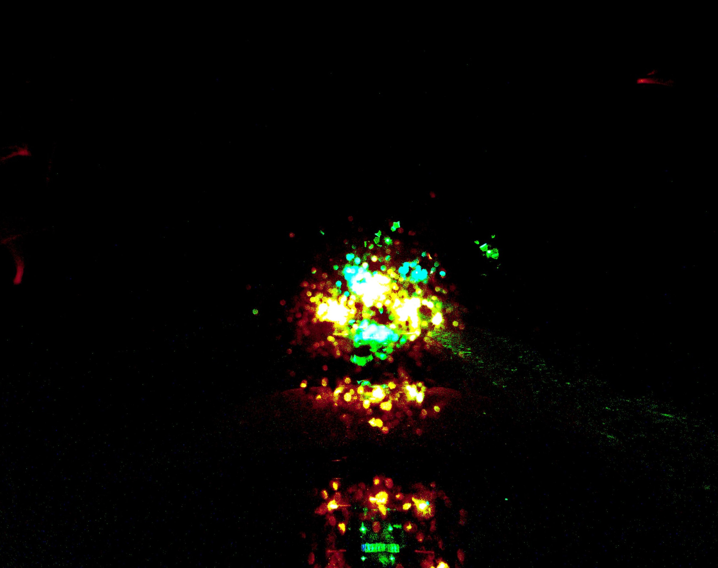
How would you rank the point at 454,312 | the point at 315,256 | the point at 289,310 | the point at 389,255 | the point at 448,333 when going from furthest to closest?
1. the point at 315,256
2. the point at 389,255
3. the point at 289,310
4. the point at 454,312
5. the point at 448,333

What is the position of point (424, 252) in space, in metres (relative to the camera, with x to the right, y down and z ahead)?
(5.92, -2.88, 26.30)

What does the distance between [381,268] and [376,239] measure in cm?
533

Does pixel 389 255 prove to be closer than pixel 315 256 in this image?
Yes

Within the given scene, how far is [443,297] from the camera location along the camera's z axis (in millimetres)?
12813

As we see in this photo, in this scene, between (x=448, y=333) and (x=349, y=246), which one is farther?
(x=349, y=246)

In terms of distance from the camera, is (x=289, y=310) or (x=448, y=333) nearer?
(x=448, y=333)

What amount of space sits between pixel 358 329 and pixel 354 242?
46.6 m

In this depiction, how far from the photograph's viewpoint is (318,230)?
249 feet

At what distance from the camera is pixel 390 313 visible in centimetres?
485

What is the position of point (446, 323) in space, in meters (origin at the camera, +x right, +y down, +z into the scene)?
(2.88, 1.39, 9.31)

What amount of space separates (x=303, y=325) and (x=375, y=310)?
6246 millimetres

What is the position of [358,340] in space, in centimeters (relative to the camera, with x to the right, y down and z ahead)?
(-10, 101, 478)

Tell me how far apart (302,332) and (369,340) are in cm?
440

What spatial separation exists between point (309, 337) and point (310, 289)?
4211cm

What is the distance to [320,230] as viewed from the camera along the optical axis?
2992 inches

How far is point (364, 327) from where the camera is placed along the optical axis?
15.8 ft

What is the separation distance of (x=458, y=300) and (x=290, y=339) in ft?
21.3

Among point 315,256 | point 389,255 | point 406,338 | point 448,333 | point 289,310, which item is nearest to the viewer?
point 406,338

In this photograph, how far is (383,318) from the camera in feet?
15.8

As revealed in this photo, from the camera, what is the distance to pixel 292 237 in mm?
67568

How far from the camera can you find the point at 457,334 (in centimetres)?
722

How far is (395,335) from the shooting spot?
4779 millimetres
